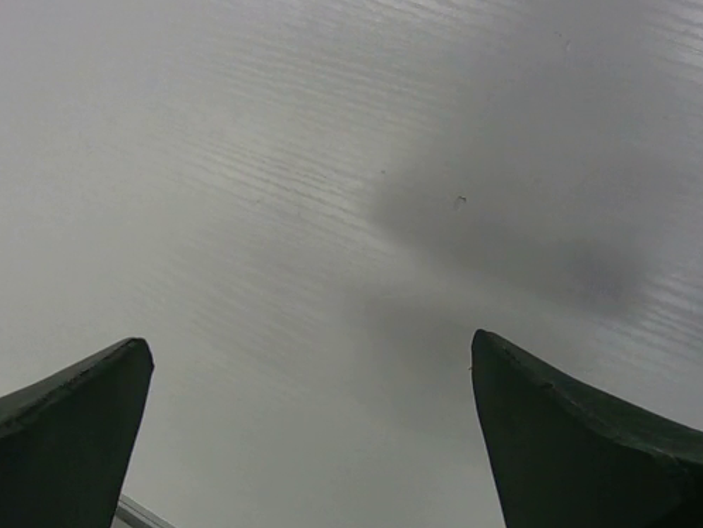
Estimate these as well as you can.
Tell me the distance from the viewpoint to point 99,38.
roughly 22 centimeters

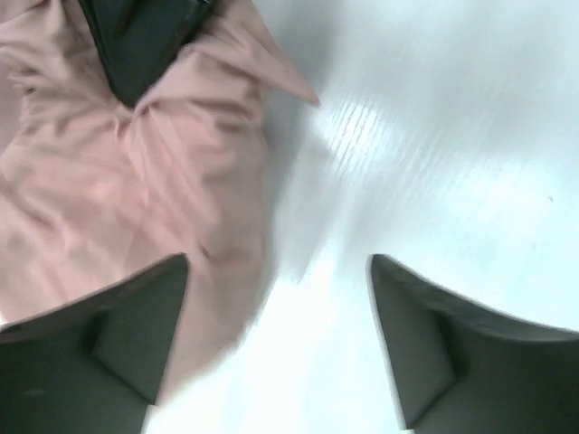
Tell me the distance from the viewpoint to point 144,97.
roughly 17 centimeters

